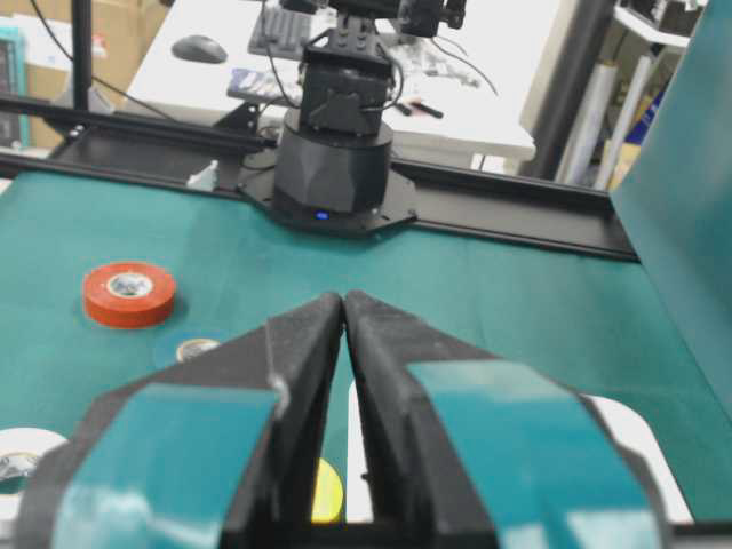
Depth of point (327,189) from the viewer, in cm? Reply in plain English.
Looks like 80.4 centimetres.

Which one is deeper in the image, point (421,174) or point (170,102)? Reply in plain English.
Point (170,102).

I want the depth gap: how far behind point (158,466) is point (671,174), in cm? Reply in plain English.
71.3 centimetres.

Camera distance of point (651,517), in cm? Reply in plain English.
Around 7.7 centimetres.

